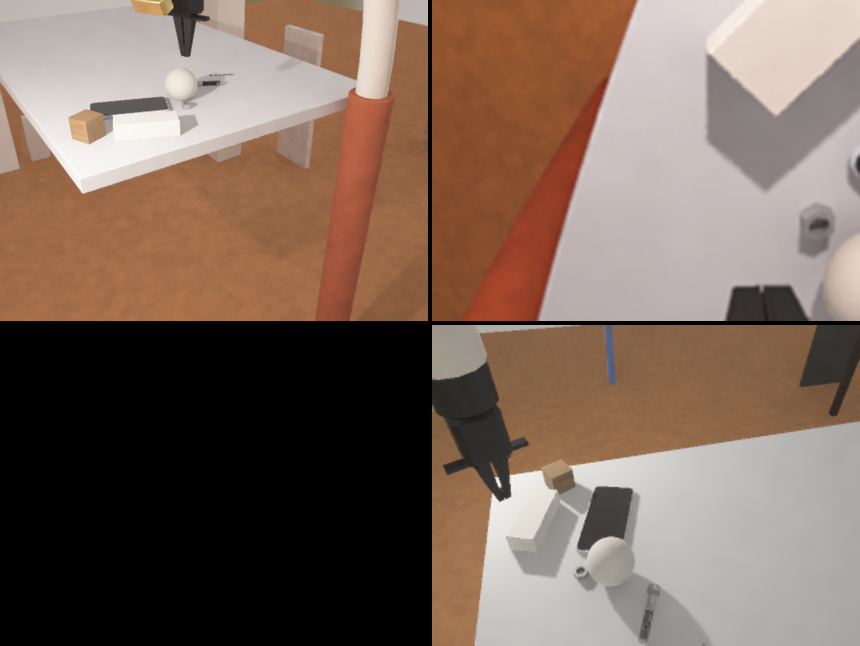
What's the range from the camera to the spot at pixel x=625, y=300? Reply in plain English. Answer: The estimated depth of the spot at pixel x=625, y=300 from the camera is 12.0 in.
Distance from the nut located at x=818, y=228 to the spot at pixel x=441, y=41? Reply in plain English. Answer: Taking depth into account, the spot at pixel x=441, y=41 and the nut located at x=818, y=228 are 47.3 in apart.
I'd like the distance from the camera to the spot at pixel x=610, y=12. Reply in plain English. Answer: The camera is separated from the spot at pixel x=610, y=12 by 43.0 in.
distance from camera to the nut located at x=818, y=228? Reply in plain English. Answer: The nut located at x=818, y=228 sits 10.1 in from the camera.
